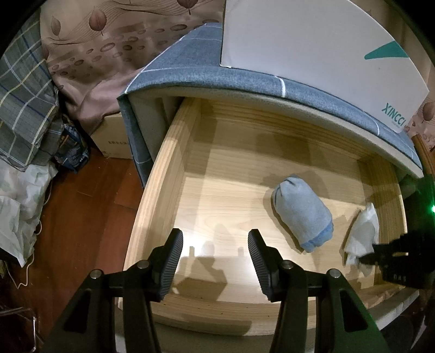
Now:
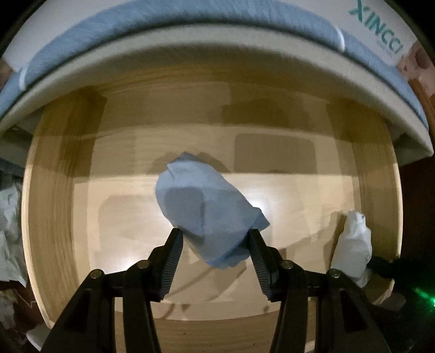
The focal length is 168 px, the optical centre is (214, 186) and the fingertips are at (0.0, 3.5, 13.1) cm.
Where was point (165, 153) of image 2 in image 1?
[270, 174]
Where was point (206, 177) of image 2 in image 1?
[311, 190]
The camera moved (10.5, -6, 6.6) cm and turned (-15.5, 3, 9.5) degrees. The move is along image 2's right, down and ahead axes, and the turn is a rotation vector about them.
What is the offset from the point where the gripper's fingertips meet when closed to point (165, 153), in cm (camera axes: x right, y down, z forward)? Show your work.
Same point in image 1: (270, 174)
Lens distortion: small
With the camera's turn undone = (270, 174) rotated by (15.5, -3, -9.5) degrees = (257, 118)
Shift in x = 257 - 165 = 92 px
Pixels from centre = 257 - 214 = 43 px
Depth = (focal length · move right - pixels from centre · move ahead) / shift = (168 · 10.5 - 43 · 6.6) / 92 = (1764 - 283.8) / 92 = 1480.2 / 92 = 16.1 cm
Right of the camera ≈ -4.9 cm
Down from the camera ≈ -3.3 cm
Offset = (right, down, depth) - fingertips = (-4.9, -3.3, 16.1) - (0.0, 3.5, 13.1) = (-4.9, -6.8, 3.0) cm
Between the fingers? no
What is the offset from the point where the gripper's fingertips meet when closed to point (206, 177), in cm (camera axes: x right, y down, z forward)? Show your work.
Same point in image 1: (311, 190)
Lens distortion: too large to triangulate
Depth by eye ≈ 11.9 cm
Right of the camera = (x - centre x) · depth / focal length = (206 - 214) · 11.9 / 168 = -0.6 cm
Down from the camera = (y - centre y) · depth / focal length = (177 - 186) · 11.9 / 168 = -0.6 cm
Offset = (right, down, depth) - fingertips = (-0.6, -0.6, 11.9) - (0.0, 3.5, 13.1) = (-0.6, -4.1, -1.2) cm
Between the fingers? no
